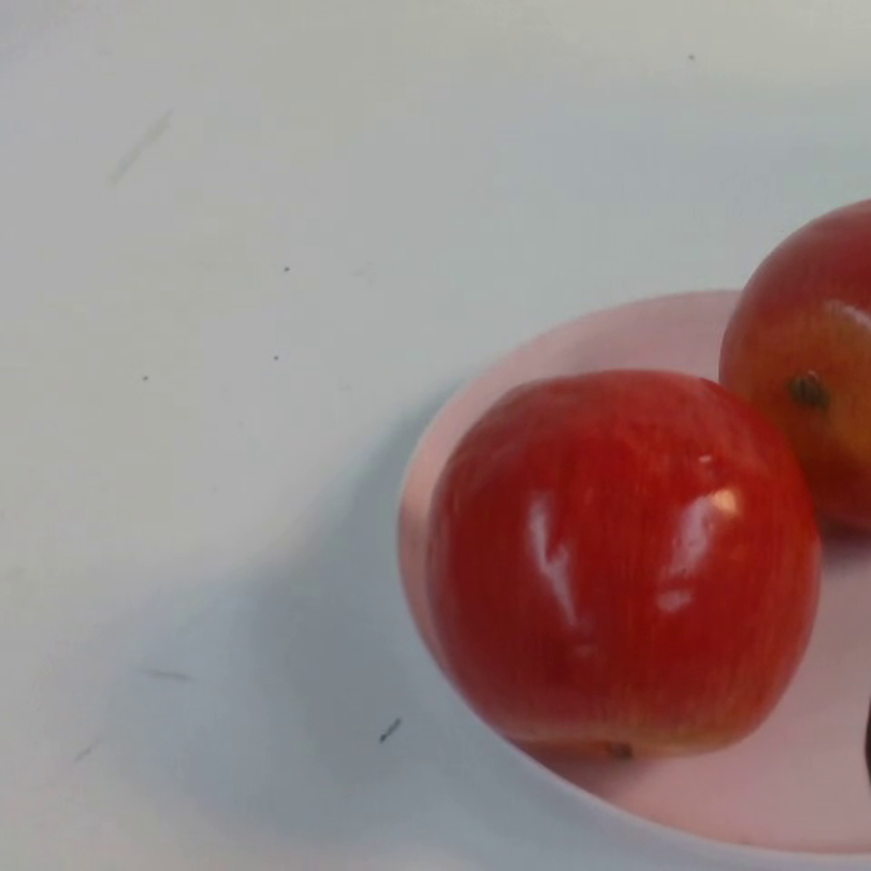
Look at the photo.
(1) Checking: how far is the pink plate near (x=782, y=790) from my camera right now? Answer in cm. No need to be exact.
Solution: 24
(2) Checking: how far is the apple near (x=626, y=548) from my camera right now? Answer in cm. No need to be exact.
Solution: 19
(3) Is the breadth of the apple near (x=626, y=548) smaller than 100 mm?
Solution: Yep.
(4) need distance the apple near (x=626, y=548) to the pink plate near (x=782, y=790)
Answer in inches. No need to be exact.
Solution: 3
